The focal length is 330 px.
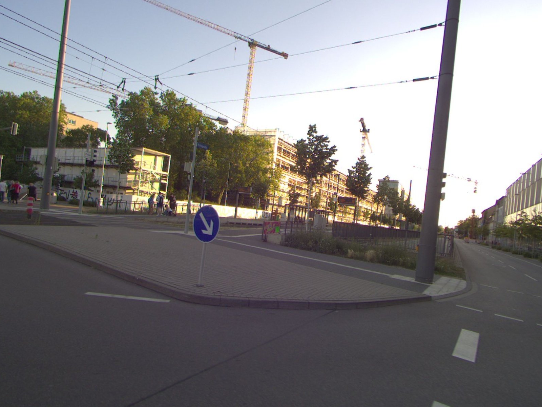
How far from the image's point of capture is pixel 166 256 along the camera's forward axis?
792 cm

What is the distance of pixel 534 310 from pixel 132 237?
35.4ft

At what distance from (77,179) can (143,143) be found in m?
20.1

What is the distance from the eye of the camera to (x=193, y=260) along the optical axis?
7.81 metres

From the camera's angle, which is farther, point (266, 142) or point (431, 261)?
point (266, 142)

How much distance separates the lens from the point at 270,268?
8.06 m

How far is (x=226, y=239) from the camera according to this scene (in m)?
15.0

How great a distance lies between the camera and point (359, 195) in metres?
26.1

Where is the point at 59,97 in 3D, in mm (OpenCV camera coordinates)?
(-13165, -6358, 21576)

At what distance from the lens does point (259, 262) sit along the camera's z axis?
8.72 metres

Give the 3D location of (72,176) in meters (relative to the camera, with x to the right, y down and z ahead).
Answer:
(-32.77, -4.24, 56.91)

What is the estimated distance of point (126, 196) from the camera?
45.9 m

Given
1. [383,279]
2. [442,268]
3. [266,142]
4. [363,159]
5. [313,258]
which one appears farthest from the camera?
[266,142]

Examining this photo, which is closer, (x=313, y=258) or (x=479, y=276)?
(x=313, y=258)

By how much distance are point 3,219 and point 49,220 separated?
1792 mm

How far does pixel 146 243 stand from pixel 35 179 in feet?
198

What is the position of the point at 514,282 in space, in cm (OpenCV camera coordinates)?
(1005, 313, 1334)

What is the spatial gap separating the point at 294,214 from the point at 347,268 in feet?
127

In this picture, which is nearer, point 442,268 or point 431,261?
point 431,261

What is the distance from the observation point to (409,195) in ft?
186

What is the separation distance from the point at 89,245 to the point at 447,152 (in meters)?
9.80

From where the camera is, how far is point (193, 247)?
979 cm

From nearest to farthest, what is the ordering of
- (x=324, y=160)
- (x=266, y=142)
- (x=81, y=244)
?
(x=81, y=244)
(x=324, y=160)
(x=266, y=142)
